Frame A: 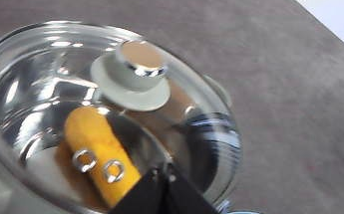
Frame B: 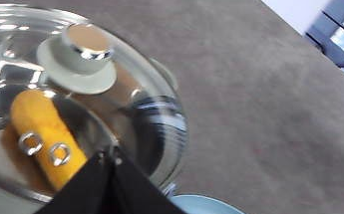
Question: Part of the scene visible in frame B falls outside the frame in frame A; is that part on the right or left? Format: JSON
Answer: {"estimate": "right"}

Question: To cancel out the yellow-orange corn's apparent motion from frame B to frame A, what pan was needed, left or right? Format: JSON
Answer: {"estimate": "right"}

